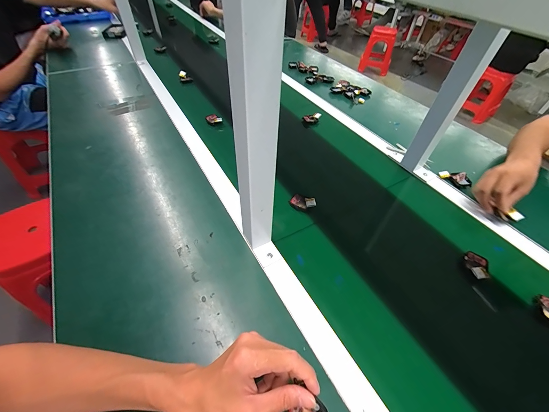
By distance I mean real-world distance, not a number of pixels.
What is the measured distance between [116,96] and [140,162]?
360 mm

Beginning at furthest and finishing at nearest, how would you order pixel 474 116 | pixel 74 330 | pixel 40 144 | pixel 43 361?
1. pixel 474 116
2. pixel 40 144
3. pixel 74 330
4. pixel 43 361

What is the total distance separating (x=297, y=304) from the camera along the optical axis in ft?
1.256

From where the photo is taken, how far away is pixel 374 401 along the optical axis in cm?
30.8

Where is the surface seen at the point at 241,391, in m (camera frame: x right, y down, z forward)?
(-0.032, 0.177, 0.235)

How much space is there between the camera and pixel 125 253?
0.422 m

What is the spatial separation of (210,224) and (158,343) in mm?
206

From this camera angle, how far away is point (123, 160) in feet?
1.886

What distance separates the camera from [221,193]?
4.873 feet

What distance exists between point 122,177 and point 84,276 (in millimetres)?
230

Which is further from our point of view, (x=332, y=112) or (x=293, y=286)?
(x=332, y=112)

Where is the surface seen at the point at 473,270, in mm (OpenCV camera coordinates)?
(342, 111, 422)

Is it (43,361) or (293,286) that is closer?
(43,361)

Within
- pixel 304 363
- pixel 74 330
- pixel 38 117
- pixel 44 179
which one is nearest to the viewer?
pixel 304 363

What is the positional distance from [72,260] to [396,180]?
70.0 centimetres

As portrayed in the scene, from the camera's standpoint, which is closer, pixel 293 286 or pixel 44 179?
pixel 293 286

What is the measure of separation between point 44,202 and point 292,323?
3.249 feet

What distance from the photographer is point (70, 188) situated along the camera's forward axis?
49.9cm

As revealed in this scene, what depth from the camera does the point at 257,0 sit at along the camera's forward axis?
0.187m

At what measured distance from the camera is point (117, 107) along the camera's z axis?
28.77 inches

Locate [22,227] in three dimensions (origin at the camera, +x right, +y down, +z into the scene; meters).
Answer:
(-0.801, 0.068, 0.779)

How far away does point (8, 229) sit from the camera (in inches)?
29.93

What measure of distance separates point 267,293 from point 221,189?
1.151 metres
